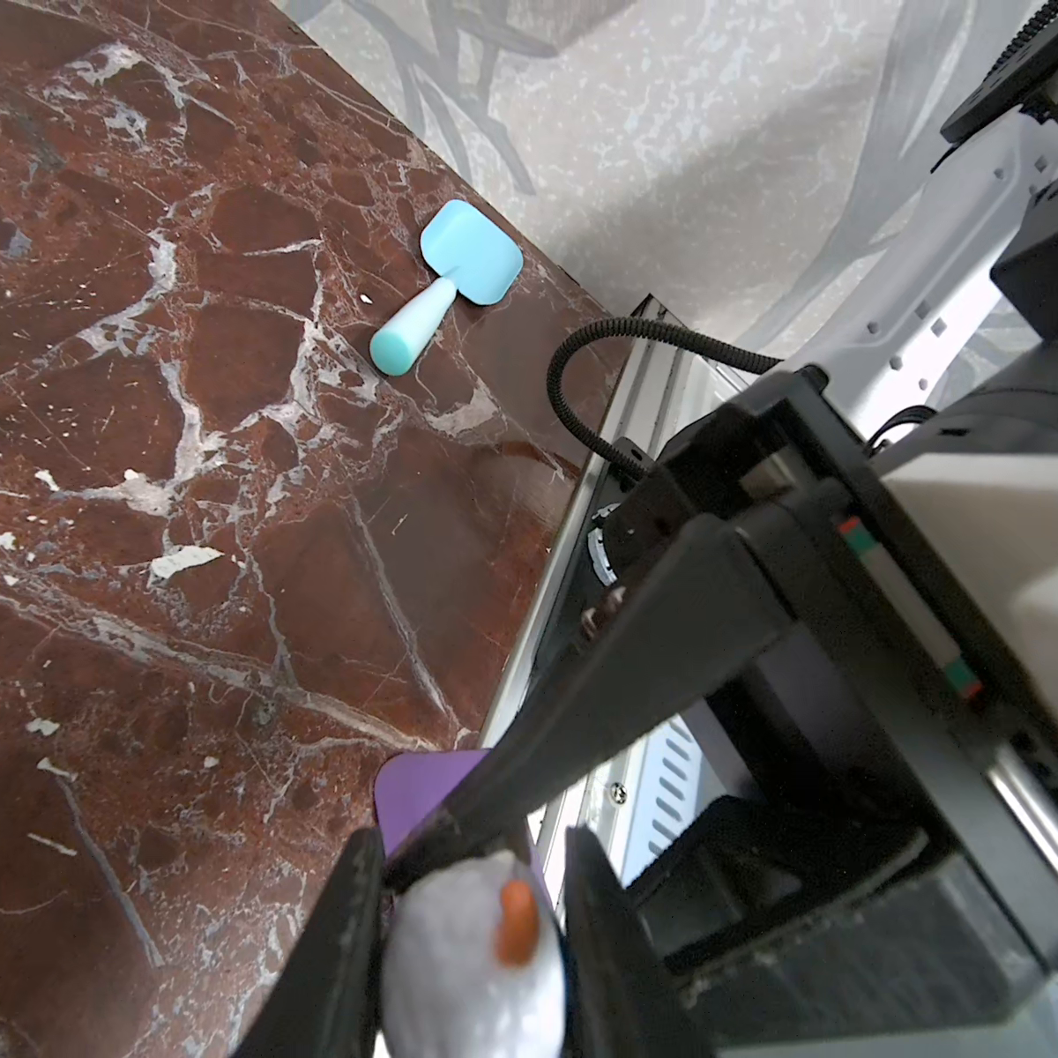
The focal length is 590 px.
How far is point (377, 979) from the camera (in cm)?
7.2
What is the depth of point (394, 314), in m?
0.388
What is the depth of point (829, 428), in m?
0.100
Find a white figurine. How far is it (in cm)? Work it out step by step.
Position in the image: (473, 953)
Opposite edges: (384, 954), (561, 954)
Span in the image = 561 − 384 = 177 px
True span ≈ 2.1 cm
Distance from the camera = focal length × true span ÷ span in the image = 590 × 2.1 ÷ 177 = 7.0 cm
